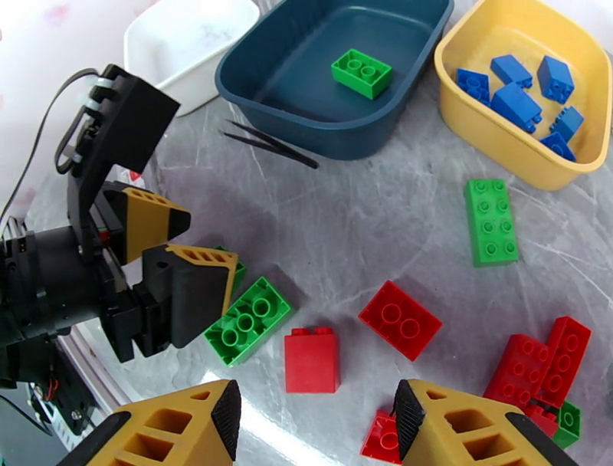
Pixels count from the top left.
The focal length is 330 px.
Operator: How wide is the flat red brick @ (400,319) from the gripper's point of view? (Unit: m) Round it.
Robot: roughly 0.03 m
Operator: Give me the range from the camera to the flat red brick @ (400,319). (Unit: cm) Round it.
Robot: roughly 20 cm
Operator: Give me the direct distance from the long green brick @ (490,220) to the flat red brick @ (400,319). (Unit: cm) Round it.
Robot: roughly 10 cm
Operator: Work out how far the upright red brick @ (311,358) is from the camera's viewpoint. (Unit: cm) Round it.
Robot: roughly 19 cm
